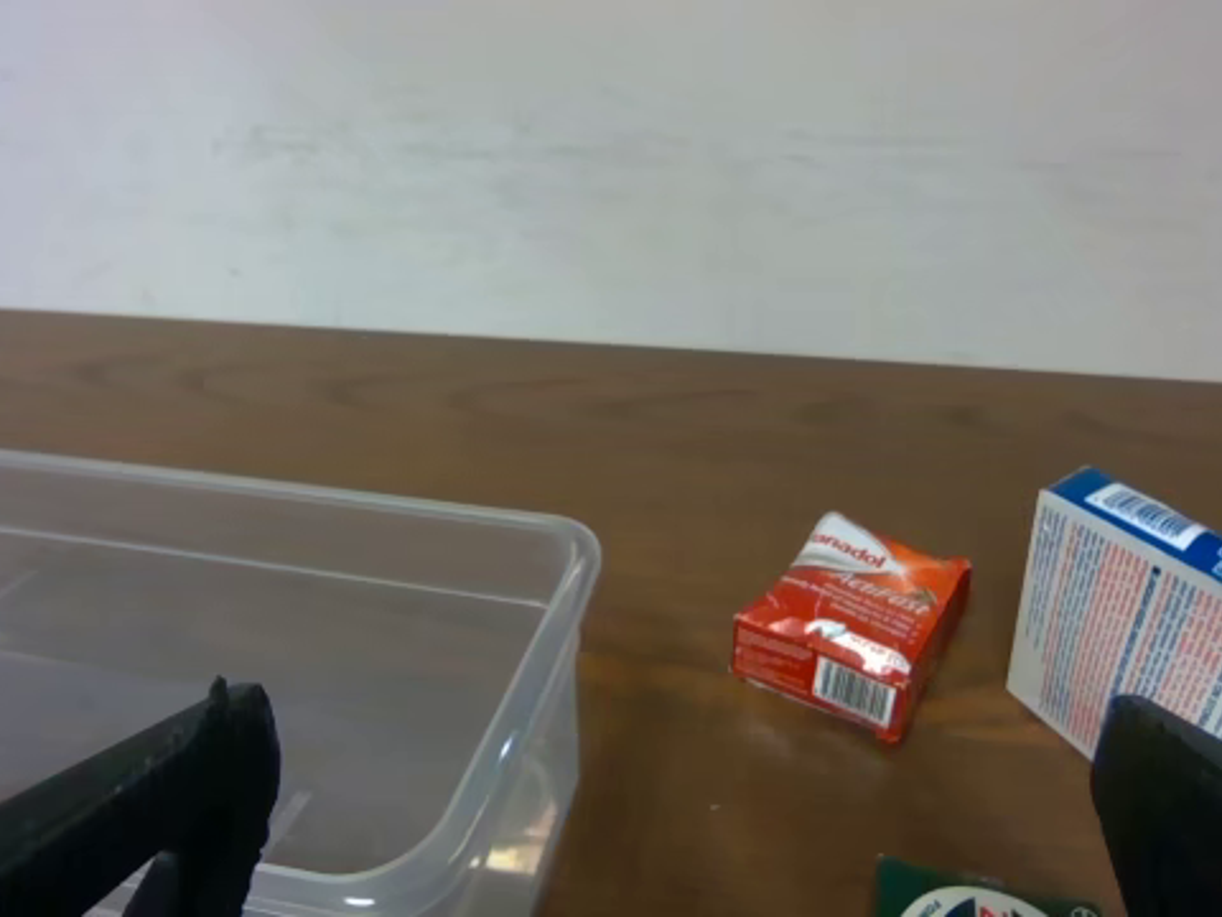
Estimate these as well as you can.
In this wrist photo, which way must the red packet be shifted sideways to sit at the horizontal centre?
Left

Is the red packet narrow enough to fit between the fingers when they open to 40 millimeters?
No

